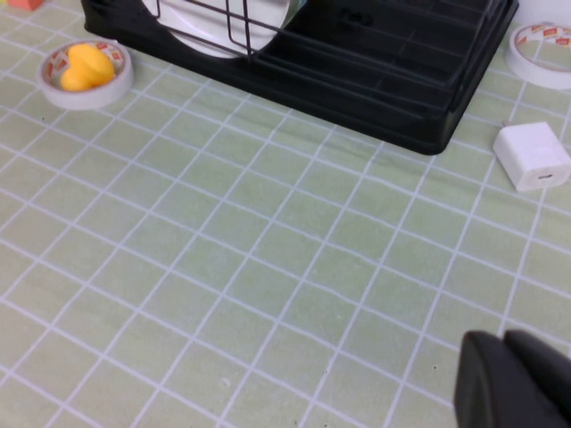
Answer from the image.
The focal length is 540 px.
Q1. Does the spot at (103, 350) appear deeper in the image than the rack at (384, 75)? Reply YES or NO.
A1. NO

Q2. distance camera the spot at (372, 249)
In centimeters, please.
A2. 43.4cm

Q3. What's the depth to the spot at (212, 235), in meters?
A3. 0.441m

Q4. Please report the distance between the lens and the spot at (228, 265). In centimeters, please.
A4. 42.5cm

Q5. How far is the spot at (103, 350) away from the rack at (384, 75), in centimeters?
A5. 34.3cm

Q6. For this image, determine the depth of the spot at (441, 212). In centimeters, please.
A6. 45.6cm

